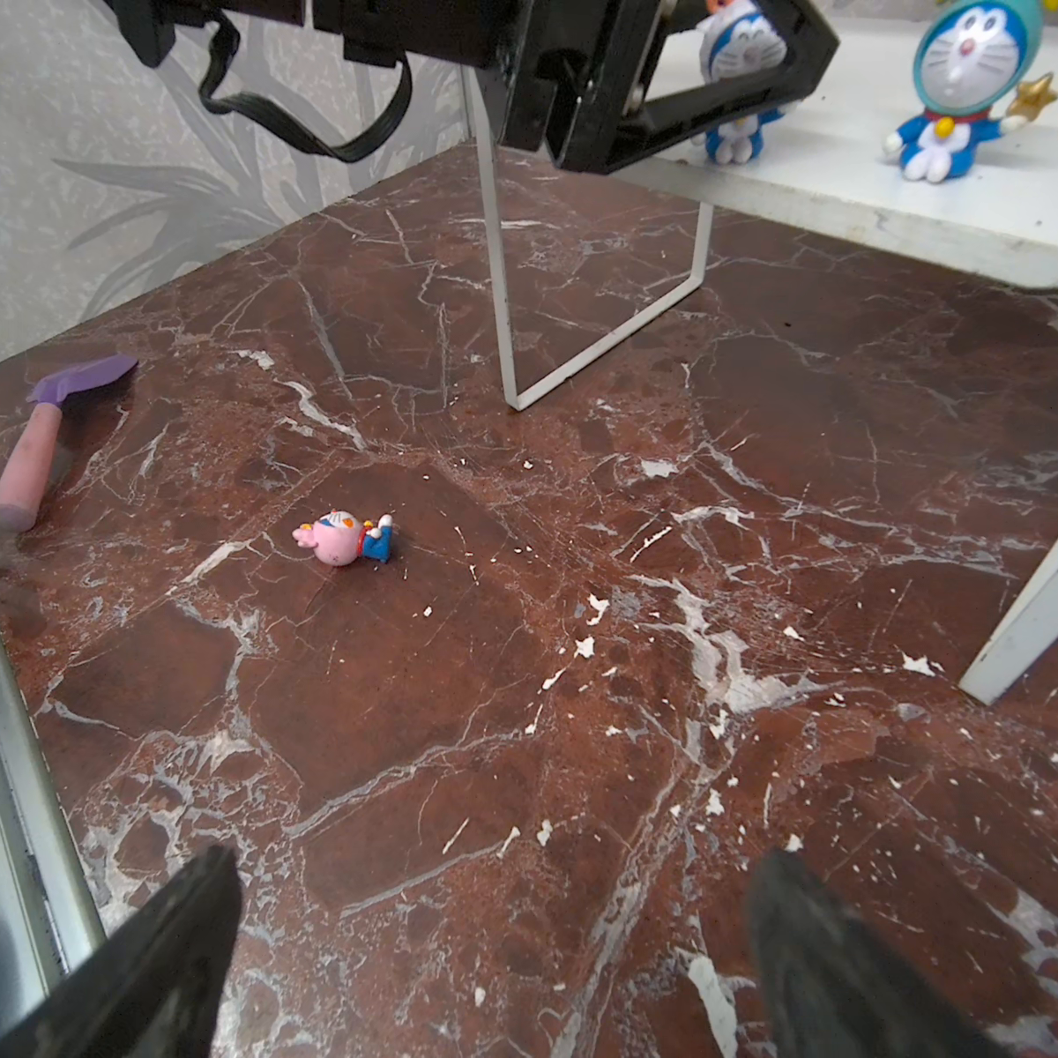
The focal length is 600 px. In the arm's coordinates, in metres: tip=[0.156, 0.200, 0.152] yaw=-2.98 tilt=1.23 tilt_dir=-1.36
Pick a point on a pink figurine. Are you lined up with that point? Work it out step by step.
Pink figurine: pixel (346, 539)
Going straight down, the gripper lands at: (543, 1009)
Offset right in the image ≈ -0.089 m
Offset up in the image ≈ 0.192 m
Image right, in the arm's axes = (cos(yaw), sin(yaw)) = (cos(-2.98), sin(-2.98)) = (-0.987, -0.161)
Image up, in the arm's axes = (-sin(yaw), cos(yaw)) = (0.161, -0.987)
Move = offset right × image right + offset up × image up = -0.089 × (-0.987, -0.161) + 0.192 × (0.161, -0.987) = (0.119, -0.175) m
New position = tip + move = (0.156, 0.200) + (0.119, -0.175) = (0.275, 0.025) m
Distance to move = √(0.119² + (-0.175)²) = 0.212 m
Lined up (within 0.02 m)? 0.212 ≥ 0.02, so no
